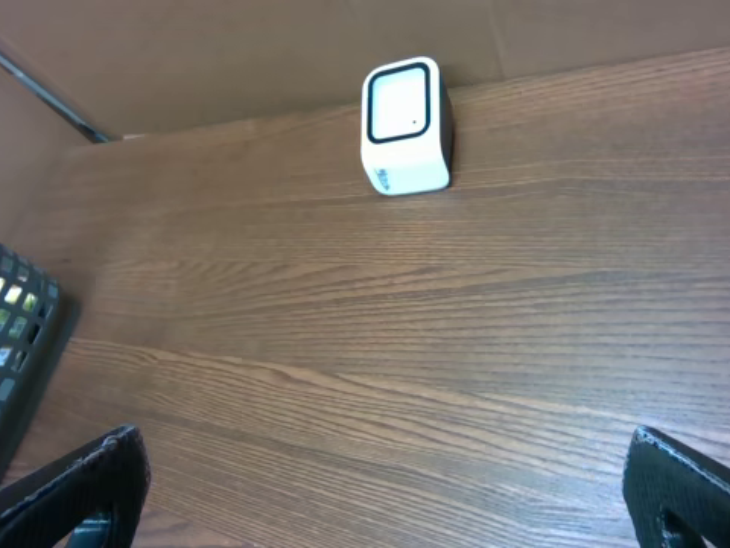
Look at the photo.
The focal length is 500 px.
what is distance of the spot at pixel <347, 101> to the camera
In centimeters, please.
Around 69.4 cm
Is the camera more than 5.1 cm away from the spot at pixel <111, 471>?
Yes
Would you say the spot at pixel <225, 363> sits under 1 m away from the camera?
Yes
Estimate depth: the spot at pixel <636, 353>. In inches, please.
Around 14.8 in
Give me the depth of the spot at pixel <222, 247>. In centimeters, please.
Around 65.4 cm
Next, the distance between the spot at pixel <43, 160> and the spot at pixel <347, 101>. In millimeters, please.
Around 707 mm
